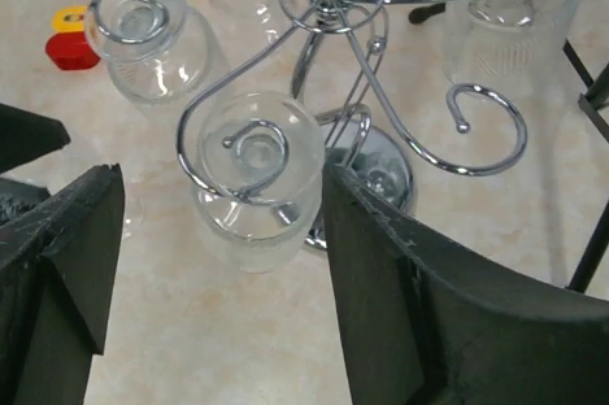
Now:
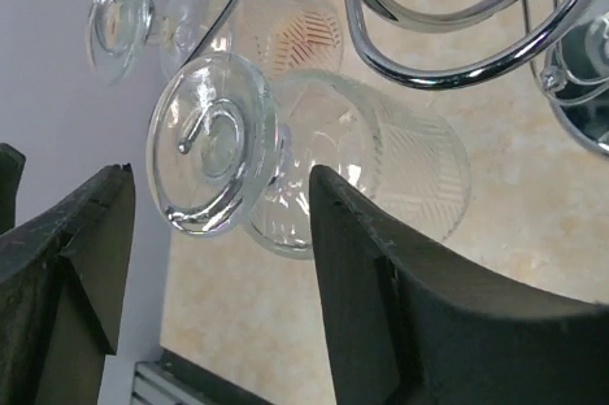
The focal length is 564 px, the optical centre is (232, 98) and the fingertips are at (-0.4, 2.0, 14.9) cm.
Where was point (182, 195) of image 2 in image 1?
[225, 176]
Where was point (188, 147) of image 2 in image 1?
[232, 144]
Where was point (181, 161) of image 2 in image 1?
[227, 156]
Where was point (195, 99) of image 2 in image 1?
[241, 114]
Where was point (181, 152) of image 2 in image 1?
[225, 145]
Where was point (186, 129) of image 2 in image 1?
[233, 132]
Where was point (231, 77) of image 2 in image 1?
[279, 116]
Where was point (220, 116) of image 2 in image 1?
[267, 138]
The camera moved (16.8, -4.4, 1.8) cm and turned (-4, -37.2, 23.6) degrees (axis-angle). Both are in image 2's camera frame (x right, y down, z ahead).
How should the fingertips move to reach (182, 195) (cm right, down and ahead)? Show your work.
Match in image 1: (225, 176)
Lens distortion: small
With the camera's turn undone = (225, 176) rotated by (4, 37.2, -23.6) degrees = (670, 56)
Shift in x = 670 - 182 = 488 px
Pixels from centre = 670 - 232 = 438 px
Depth = (focal length * move right - pixels from centre * move ahead) / shift = (564 * 16.8 - 438 * 1.8) / 488 = (9475.2 - 788.4) / 488 = 8686.8 / 488 = 17.8 cm
Right of the camera = (x - centre x) * depth / focal length = (182 - 232) * 17.8 / 564 = -1.6 cm
Down from the camera = (y - centre y) * depth / focal length = (195 - 98) * 17.8 / 564 = 3.1 cm
Offset = (right, down, depth) - fingertips = (-1.6, 3.1, 17.8) - (-0.4, 2.0, 14.9) = (-1.2, 1.1, 2.9) cm
If I closed now, would that point be between the fingertips? no
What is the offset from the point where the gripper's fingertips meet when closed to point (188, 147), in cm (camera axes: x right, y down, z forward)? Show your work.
Match in image 1: (232, 144)
Lens distortion: small
With the camera's turn undone = (232, 144) rotated by (4, 37.2, -23.6) degrees = (663, 16)
Shift in x = 663 - 188 = 475 px
Pixels from centre = 663 - 232 = 431 px
Depth = (focal length * move right - pixels from centre * move ahead) / shift = (564 * 16.8 - 431 * 1.8) / 475 = (9475.2 - 775.8) / 475 = 8699.4 / 475 = 18.3 cm
Right of the camera = (x - centre x) * depth / focal length = (188 - 232) * 18.3 / 564 = -1.4 cm
Down from the camera = (y - centre y) * depth / focal length = (147 - 98) * 18.3 / 564 = 1.6 cm
Offset = (right, down, depth) - fingertips = (-1.4, 1.6, 18.3) - (-0.4, 2.0, 14.9) = (-1.0, -0.4, 3.4) cm
If I closed now, would that point be between the fingertips? no
